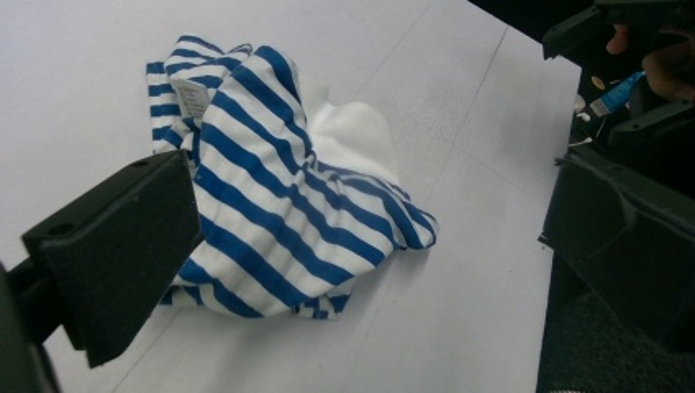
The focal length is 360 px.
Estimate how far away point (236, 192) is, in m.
0.16
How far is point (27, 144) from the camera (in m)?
0.20
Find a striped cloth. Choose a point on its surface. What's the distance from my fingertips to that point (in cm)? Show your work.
Where the fingertips would meet: at (363, 181), depth ≈ 10.8 cm
Striped cloth: at (279, 187), depth ≈ 17.3 cm
Forward = object depth - fingertip depth = 17.3 - 10.8 = 6.5 cm
Right of the fingertips ≈ -3.8 cm
Down from the fingertips ≈ 0.0 cm
Total distance = sqrt(forward^2 + right^2 + down^2) = sqrt(6.5^2 + (-3.8)^2 + 0.0^2) = 7.5 cm
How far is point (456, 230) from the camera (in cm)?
26.0
